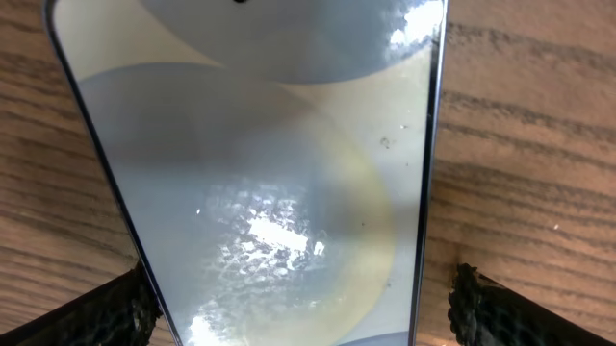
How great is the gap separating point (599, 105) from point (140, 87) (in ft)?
0.37

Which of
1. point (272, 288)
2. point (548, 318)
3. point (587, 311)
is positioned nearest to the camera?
point (548, 318)

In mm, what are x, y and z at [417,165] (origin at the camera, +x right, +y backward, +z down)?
(28, -80, -2)

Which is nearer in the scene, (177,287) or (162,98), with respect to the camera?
(162,98)

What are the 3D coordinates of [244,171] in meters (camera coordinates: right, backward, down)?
(-0.015, -0.076, 0.000)

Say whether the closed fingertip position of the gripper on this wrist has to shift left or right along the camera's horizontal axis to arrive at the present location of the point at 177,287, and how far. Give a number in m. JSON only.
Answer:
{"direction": "left", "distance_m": 0.037}

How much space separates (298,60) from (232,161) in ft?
0.09

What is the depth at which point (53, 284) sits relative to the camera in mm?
97

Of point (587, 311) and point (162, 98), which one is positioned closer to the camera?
point (162, 98)

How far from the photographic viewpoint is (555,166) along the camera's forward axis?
0.09m

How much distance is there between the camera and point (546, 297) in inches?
4.22

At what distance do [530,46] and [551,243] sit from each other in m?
0.06

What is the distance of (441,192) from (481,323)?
3.7cm

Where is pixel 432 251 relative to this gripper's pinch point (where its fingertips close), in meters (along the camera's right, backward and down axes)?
(0.039, -0.002, -0.009)

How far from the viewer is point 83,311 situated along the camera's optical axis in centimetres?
6.6

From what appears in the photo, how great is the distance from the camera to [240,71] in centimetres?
6.7

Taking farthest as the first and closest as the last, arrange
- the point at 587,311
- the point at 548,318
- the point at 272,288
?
the point at 587,311
the point at 272,288
the point at 548,318

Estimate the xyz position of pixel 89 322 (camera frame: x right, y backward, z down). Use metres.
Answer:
(-0.048, -0.067, 0.033)

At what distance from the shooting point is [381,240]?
0.09 metres

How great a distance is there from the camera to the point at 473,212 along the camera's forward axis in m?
0.09

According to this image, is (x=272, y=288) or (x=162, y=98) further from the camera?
(x=272, y=288)

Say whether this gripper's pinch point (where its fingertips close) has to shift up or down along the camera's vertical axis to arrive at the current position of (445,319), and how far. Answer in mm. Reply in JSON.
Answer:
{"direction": "down", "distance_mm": 18}

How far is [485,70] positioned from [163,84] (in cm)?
7.4

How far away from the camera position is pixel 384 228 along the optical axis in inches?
3.39

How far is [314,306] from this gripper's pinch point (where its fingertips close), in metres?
0.007

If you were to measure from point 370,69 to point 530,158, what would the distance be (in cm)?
5.3

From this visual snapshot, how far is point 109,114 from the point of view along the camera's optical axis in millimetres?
71
